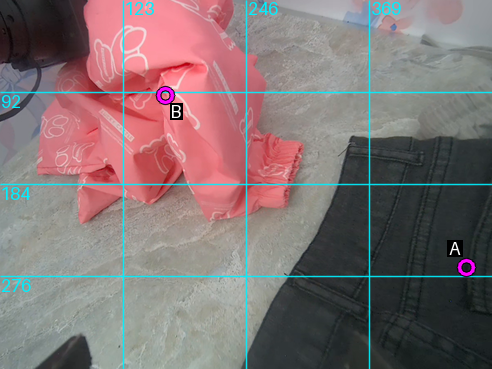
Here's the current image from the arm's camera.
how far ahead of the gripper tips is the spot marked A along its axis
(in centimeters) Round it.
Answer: 9 centimetres.
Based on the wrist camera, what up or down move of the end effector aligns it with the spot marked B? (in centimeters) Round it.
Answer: Up: 5 centimetres.
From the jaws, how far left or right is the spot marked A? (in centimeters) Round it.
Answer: Right: 18 centimetres.
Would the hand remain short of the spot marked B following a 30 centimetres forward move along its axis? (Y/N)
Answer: N.
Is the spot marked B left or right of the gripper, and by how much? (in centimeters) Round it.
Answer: Left: 4 centimetres.
